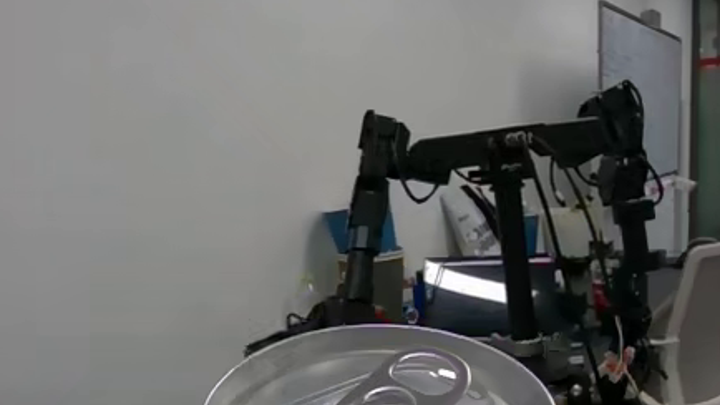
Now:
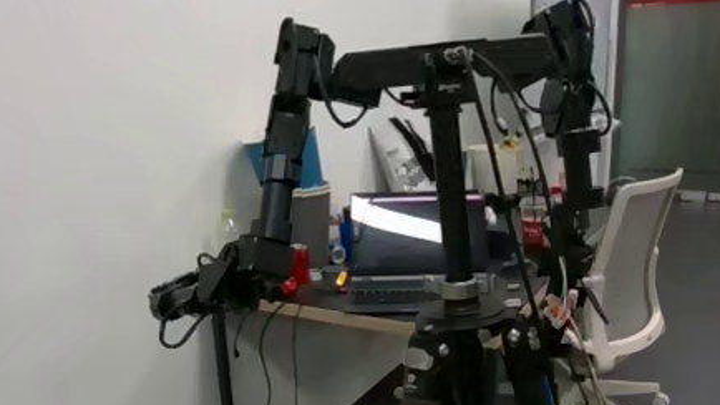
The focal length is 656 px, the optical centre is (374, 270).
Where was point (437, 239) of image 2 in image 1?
[504, 301]
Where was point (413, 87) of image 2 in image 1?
[479, 166]
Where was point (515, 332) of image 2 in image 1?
[577, 387]
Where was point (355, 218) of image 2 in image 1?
[428, 281]
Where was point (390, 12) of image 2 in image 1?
[461, 86]
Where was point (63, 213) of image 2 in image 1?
[164, 277]
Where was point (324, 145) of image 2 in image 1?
[398, 214]
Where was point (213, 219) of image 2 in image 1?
[293, 283]
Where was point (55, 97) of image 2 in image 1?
[160, 174]
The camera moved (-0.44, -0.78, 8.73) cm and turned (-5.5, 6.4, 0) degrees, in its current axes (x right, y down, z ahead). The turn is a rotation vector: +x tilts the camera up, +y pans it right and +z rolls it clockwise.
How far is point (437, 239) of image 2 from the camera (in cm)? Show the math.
In image 1: (504, 301)
Lens distortion: small
With the camera's turn undone = (504, 301) rotated by (5.5, -6.4, 0) degrees = (429, 238)
Parallax in x = 429 - 437 = -8 px, too small to triangulate
Depth by eye ≈ 168.1 cm
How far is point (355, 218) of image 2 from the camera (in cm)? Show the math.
In image 1: (428, 281)
Lens distortion: small
With the camera's turn undone = (428, 281) rotated by (5.5, -6.4, 0) degrees = (355, 218)
Parallax in x = 355 - 355 = 0 px, too small to triangulate
Depth by eye ≈ 171.1 cm
